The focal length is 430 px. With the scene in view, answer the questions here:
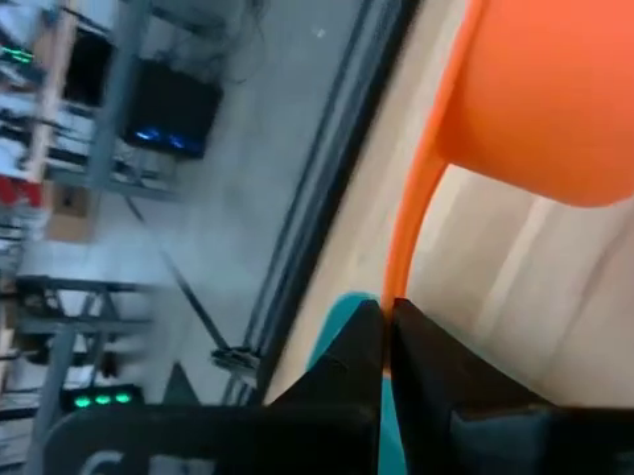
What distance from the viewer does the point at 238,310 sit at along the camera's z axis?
2.193 m

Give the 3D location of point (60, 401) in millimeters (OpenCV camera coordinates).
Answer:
(-1718, 1104, 2934)

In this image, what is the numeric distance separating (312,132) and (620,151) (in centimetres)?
183.6

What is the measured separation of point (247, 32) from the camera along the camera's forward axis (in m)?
2.515

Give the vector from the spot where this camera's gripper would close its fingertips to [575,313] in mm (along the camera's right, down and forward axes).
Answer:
(110, 17, 93)

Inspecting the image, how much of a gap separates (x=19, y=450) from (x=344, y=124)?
3709mm

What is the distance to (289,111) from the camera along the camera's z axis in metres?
2.036

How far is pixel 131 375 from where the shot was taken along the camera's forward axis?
10.795ft

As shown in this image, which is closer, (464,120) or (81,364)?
(464,120)

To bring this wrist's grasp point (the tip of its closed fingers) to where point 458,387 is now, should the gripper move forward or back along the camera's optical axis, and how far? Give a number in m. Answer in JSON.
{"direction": "back", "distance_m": 0.047}

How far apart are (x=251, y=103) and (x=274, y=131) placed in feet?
1.069

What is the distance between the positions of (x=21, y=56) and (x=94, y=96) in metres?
0.484

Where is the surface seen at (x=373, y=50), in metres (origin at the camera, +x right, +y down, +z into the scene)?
(0.043, -0.142, 0.324)

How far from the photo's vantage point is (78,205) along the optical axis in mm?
4157

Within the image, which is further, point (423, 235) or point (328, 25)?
point (328, 25)

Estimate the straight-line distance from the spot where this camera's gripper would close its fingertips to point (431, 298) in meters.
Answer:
0.171

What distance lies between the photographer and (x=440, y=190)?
275mm

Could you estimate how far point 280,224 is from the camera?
1.980 meters

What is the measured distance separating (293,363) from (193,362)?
2.323 metres

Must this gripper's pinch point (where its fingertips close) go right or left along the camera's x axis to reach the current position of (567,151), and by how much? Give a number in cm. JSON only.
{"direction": "right", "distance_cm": 3.9}

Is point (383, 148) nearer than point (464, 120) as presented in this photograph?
No

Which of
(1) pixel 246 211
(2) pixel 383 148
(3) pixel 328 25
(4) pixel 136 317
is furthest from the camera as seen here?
(4) pixel 136 317

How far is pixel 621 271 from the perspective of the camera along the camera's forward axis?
0.189m

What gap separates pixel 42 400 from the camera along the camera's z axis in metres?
2.976

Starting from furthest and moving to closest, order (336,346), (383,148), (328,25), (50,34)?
(50,34)
(328,25)
(383,148)
(336,346)

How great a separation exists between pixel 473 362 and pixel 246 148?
2356 millimetres

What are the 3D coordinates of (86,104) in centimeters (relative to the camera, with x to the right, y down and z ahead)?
(-147.9, -85.5, 283.7)
